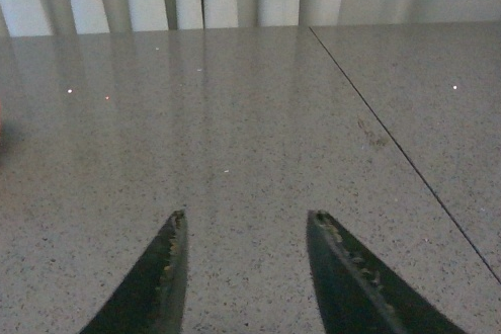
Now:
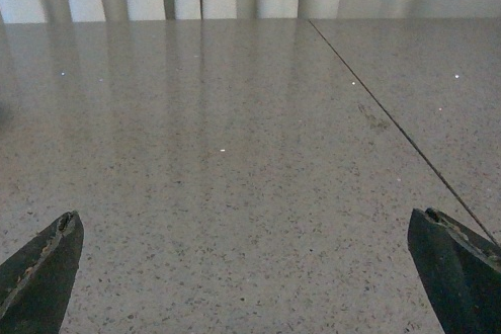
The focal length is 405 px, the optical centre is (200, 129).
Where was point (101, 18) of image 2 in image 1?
[105, 29]
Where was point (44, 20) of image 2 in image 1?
[48, 32]
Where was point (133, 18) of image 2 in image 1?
[136, 29]
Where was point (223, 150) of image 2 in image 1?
[226, 171]
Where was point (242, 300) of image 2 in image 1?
[246, 325]
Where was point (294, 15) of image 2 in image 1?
[294, 23]
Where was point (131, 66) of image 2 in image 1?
[135, 81]
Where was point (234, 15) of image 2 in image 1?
[236, 24]
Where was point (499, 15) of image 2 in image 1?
[499, 18]
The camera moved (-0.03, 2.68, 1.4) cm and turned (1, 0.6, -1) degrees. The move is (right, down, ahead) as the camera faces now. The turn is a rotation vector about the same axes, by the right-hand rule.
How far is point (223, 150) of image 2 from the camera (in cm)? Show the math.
In image 1: (226, 171)
Lens distortion: small
Corrected for the turn = (226, 171) rotated by (-1, -0.6, 1) degrees = (221, 179)
Parallax in y = 179 − 150 = 29 px
Pixels from centre = 179 − 129 = 50 px
Depth = (focal length × move down − pixels from centre × move ahead) ÷ parallax = (405 × 2.68 − 50 × 1.4) ÷ 29 = (1085.4 − 70) ÷ 29 = 1015.4 ÷ 29 = 35.0 cm
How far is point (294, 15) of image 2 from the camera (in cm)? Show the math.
In image 1: (294, 23)
Lens distortion: small
Corrected for the turn = (294, 23) rotated by (-1, -0.6, 1) degrees = (291, 32)
Parallax in y = 32 − 15 = 17 px
Pixels from centre = 32 − 129 = -97 px
Depth = (focal length × move down − pixels from centre × move ahead) ÷ parallax = (405 × 2.68 − (-97) × 1.4) ÷ 17 = (1085.4 − (-135.8)) ÷ 17 = 1221.2 ÷ 17 = 71.8 cm
